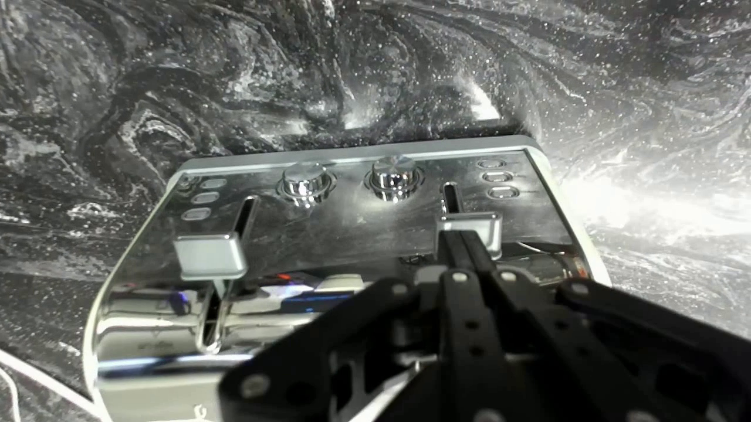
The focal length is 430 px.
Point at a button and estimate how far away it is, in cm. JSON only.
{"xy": [196, 214], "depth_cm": 26.4}
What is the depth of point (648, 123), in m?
0.32
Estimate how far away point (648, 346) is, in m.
0.10
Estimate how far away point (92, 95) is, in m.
0.30
